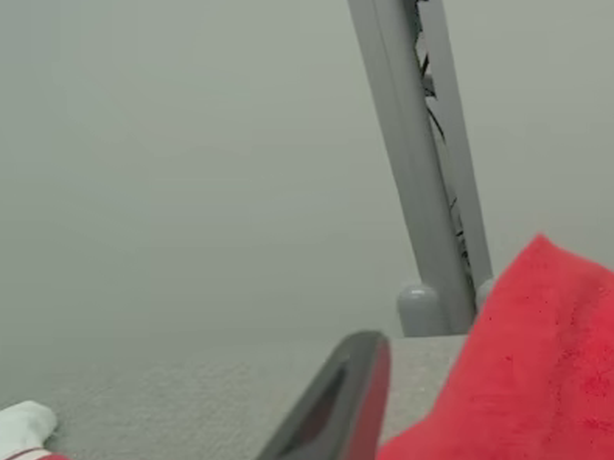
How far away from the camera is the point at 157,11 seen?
0.634 m

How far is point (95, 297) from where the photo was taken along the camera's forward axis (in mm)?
787

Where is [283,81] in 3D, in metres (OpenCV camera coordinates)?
(-0.014, -0.111, 0.620)

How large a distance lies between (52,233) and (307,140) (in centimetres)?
26.9

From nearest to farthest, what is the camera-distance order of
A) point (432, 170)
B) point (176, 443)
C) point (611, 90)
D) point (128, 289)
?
point (176, 443) → point (611, 90) → point (432, 170) → point (128, 289)

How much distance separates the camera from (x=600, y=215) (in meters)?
0.563

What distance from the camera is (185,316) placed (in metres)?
0.758

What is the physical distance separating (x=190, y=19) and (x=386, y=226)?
20.7 cm

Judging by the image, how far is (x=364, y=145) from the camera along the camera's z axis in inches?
24.28

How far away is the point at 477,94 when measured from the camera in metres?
0.564

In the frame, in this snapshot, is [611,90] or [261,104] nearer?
[611,90]

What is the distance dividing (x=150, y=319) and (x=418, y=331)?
0.261 metres

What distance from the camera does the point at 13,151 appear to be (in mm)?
743

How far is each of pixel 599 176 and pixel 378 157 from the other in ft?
0.568

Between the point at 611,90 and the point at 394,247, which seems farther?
the point at 394,247

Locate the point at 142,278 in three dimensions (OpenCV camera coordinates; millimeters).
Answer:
(-142, 46, 756)

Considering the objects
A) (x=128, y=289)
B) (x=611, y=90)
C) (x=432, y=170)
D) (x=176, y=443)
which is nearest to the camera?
(x=176, y=443)

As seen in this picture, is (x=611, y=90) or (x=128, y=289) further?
(x=128, y=289)

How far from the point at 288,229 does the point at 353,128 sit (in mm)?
111

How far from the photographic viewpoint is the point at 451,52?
561mm

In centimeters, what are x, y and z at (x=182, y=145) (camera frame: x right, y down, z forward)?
(-9.4, -6.7, 67.8)

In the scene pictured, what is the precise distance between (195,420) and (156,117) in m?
0.373

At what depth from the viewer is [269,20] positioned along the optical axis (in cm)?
60.3
